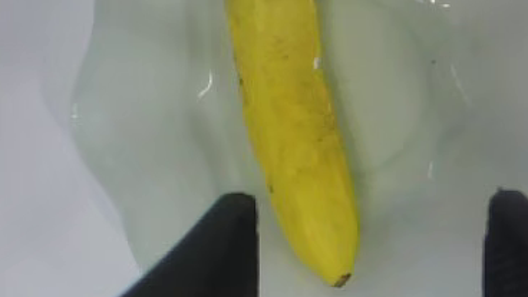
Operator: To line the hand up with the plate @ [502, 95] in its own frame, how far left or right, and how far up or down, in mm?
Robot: The sideways and vertical offset from the gripper's axis to the plate @ [502, 95] is 67 millimeters to the right and 67 millimeters down.
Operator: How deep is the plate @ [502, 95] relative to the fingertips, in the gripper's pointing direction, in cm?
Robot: Projected onto the approach axis, the distance from the fingertips to the plate @ [502, 95] comes to 21.1 centimeters.
